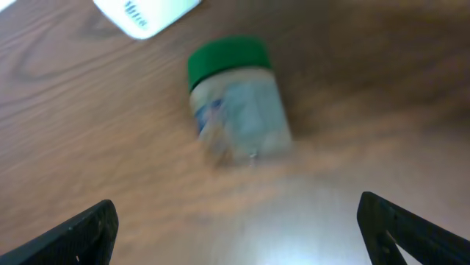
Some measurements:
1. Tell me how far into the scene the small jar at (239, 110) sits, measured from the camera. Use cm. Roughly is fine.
about 15 centimeters
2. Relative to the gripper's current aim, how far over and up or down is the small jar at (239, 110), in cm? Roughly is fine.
right 0 centimeters, up 2 centimeters
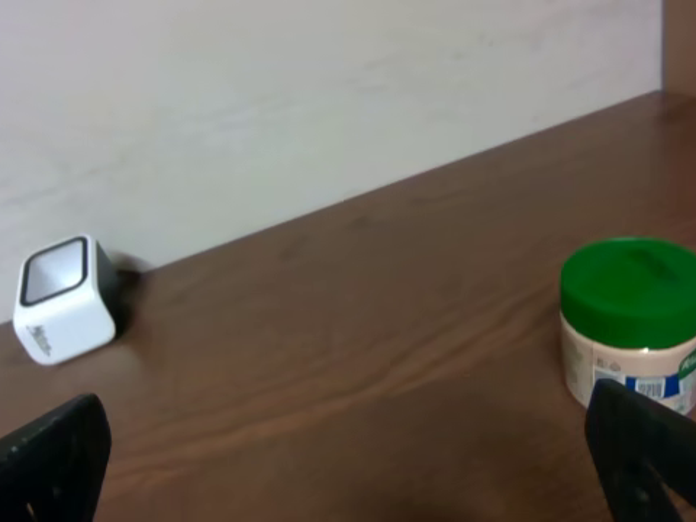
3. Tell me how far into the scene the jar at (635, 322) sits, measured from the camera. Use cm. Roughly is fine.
about 22 centimeters
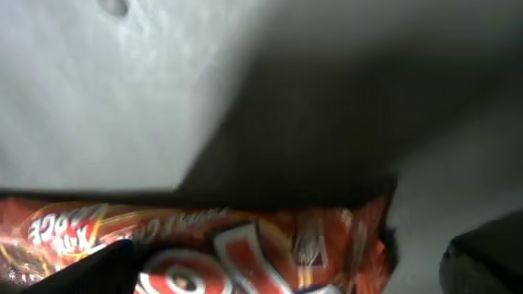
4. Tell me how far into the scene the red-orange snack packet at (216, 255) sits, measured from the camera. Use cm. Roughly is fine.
about 9 centimeters
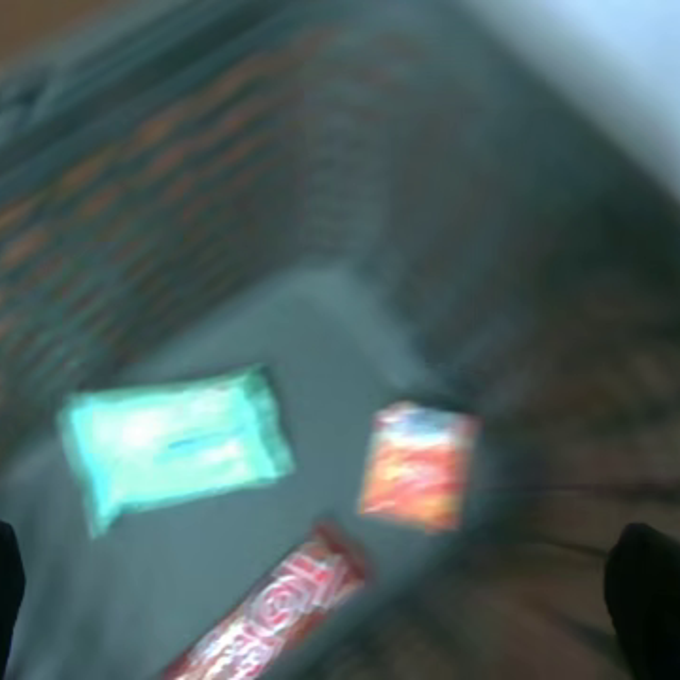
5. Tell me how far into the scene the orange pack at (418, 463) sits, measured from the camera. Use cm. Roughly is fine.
about 41 centimeters
